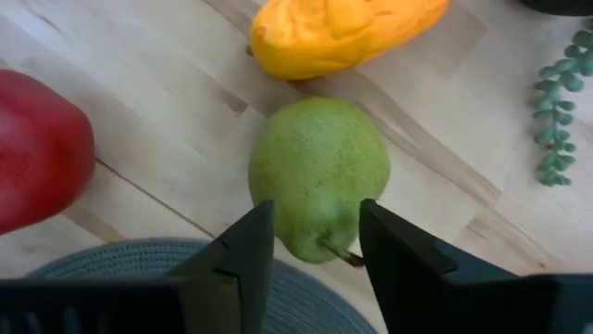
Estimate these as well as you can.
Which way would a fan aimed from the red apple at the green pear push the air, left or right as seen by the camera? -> right
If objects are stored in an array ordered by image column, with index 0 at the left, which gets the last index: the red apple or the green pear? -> the green pear
